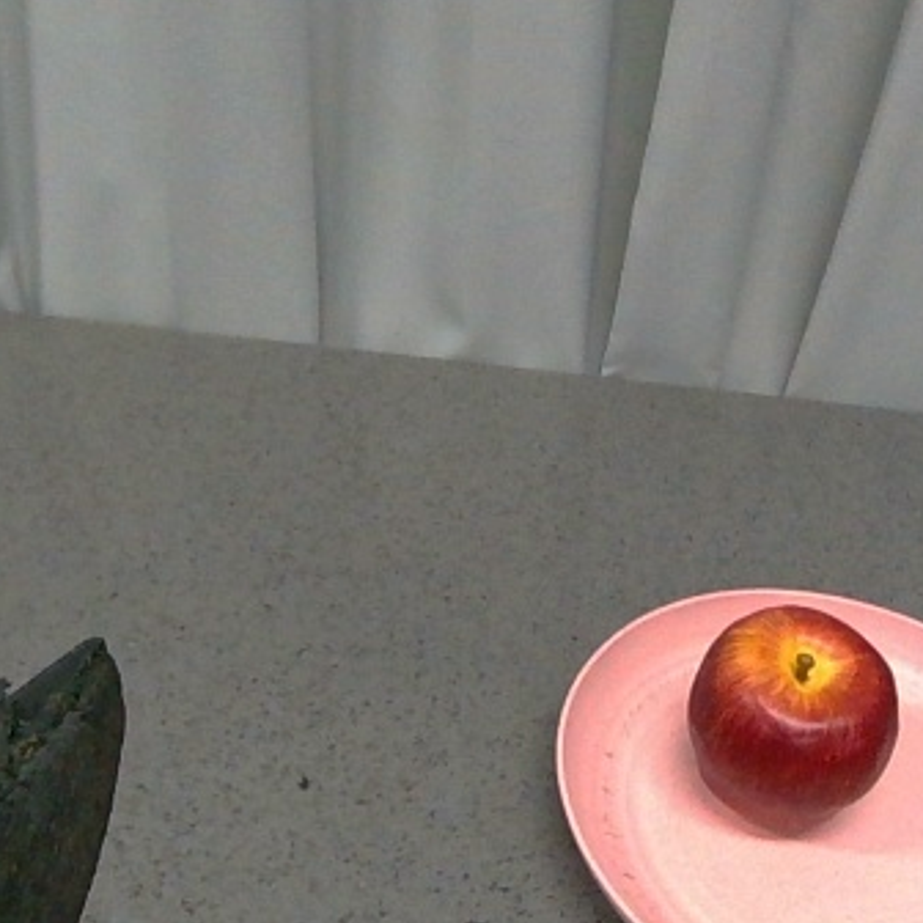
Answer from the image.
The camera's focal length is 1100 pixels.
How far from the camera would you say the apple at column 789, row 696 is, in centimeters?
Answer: Estimated at 40.6 cm.
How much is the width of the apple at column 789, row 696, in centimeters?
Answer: Just about 7.6 cm.
